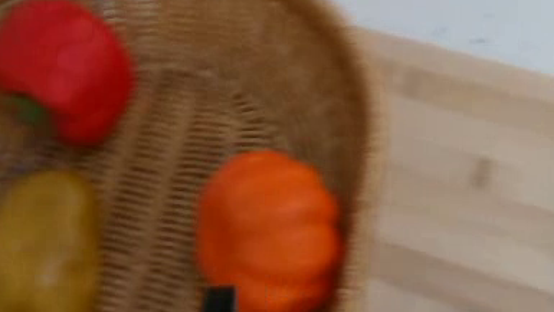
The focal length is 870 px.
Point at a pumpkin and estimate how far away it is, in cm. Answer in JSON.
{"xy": [268, 235], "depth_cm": 38.3}
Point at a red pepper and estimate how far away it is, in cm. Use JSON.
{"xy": [62, 69], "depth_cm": 45.0}
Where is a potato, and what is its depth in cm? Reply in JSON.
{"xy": [38, 259], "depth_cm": 40.3}
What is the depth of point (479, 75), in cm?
51.9
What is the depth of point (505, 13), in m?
0.548
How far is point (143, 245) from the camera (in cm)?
46.4
